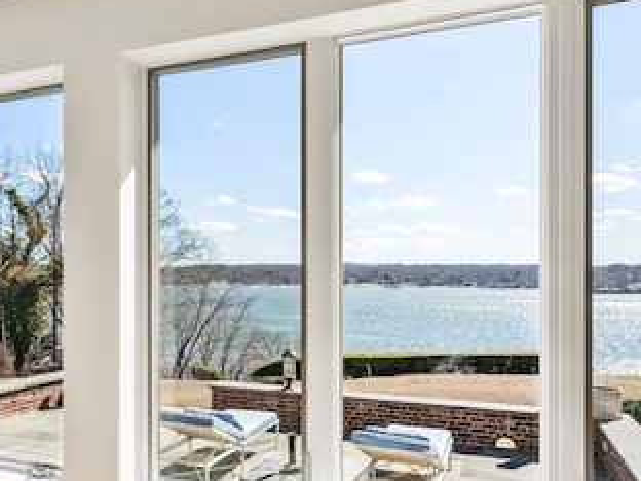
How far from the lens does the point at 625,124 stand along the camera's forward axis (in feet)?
8.40

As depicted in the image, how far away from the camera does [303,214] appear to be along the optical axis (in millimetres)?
2901

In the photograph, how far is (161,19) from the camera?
290 centimetres

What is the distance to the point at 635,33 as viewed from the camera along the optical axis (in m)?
2.57

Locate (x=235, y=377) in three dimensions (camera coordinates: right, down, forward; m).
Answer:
(-0.39, 0.62, 3.00)

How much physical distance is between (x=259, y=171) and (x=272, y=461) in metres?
1.27

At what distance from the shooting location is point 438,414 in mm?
2719

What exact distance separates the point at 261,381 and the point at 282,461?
352mm

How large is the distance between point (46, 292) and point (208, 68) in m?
1.40

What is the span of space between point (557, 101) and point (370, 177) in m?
0.71

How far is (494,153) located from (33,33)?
2153mm

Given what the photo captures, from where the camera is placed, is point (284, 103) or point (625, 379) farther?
point (284, 103)

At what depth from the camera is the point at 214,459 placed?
118 inches

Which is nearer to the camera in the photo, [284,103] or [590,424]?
[590,424]

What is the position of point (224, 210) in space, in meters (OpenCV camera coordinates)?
(-0.44, -0.13, 3.05)

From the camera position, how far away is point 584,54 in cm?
259

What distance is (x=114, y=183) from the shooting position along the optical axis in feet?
9.72

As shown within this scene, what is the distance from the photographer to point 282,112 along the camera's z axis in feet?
9.78

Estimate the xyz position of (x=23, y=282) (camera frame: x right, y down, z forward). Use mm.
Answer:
(-1573, 220, 3395)

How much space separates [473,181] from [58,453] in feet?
7.85
